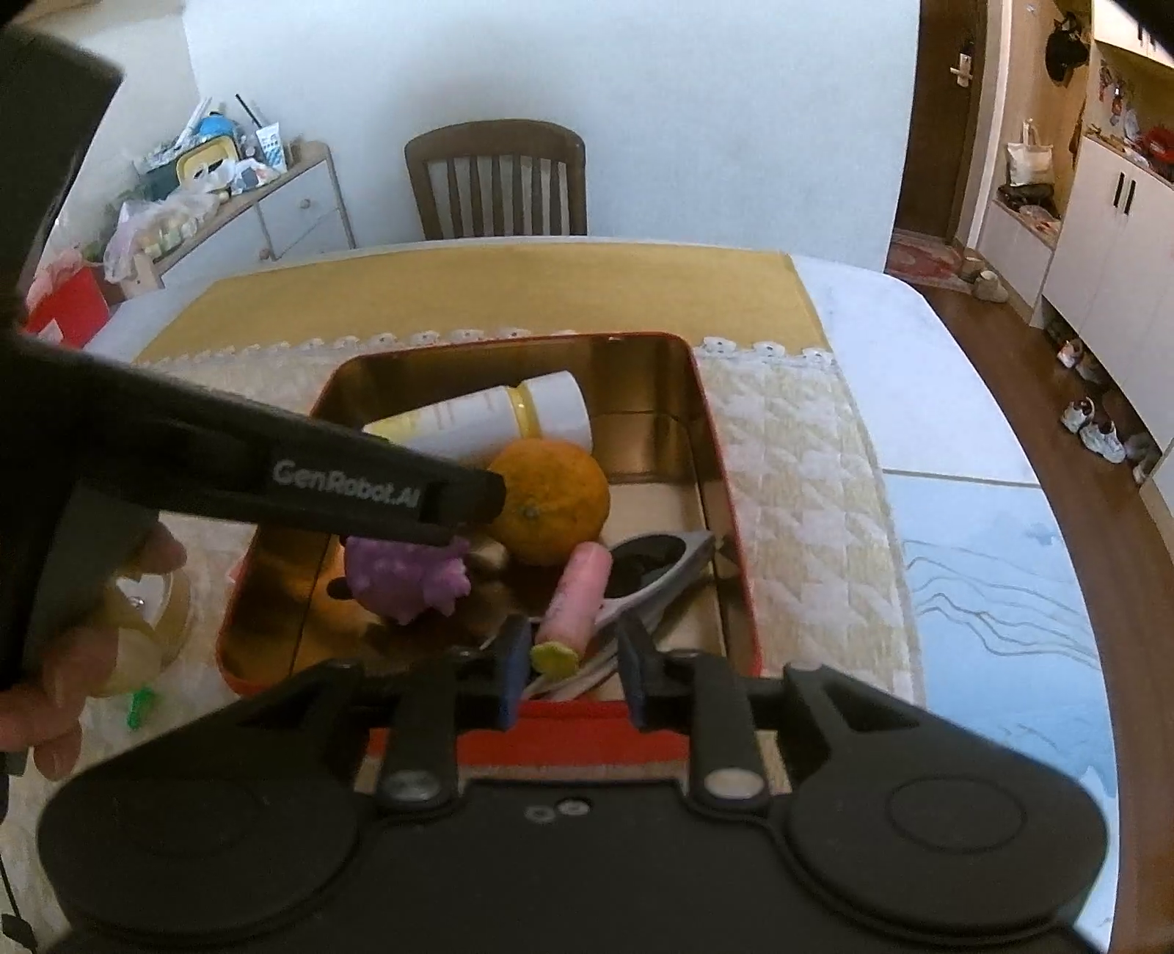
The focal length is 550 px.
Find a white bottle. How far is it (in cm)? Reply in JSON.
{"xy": [470, 428], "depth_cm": 23.7}
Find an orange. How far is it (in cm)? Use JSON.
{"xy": [556, 488], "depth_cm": 20.5}
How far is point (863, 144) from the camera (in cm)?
84.3
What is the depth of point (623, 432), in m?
0.289
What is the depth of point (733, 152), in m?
0.924
